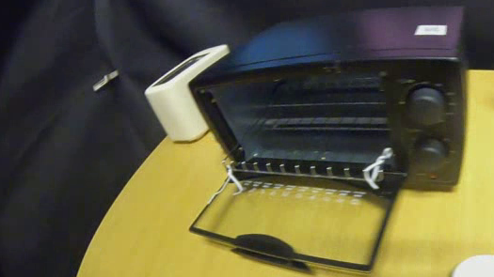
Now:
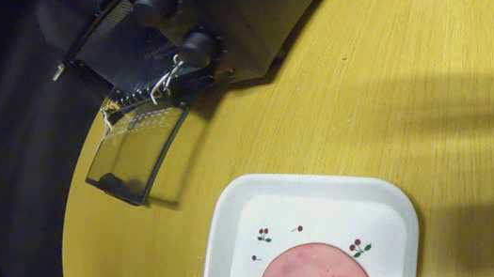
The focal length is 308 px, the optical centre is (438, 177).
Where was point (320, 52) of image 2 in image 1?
[486, 173]
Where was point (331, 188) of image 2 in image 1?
out of view
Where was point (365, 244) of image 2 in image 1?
out of view
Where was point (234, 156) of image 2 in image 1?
[437, 242]
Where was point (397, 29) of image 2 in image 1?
out of view
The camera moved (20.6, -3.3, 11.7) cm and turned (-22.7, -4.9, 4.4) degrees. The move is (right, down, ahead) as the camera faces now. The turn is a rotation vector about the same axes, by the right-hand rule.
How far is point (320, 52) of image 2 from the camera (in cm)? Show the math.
Same point in image 1: (486, 173)
Lens distortion: too large to triangulate
Estimated depth ≈ 25.8 cm
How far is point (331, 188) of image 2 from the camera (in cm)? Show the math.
Same point in image 1: out of view, so can't triangulate
Estimated depth ≈ 19.2 cm
